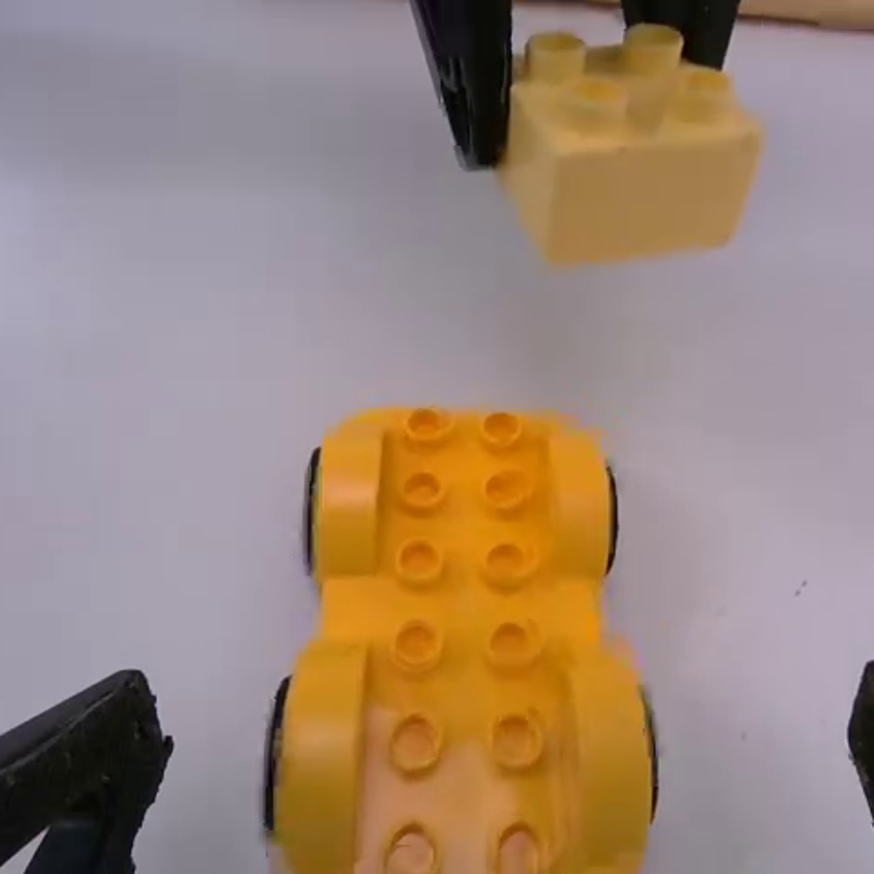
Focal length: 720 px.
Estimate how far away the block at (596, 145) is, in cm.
10.7
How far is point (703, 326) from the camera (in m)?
0.218
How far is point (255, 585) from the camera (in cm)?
15.2
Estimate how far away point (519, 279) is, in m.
0.223
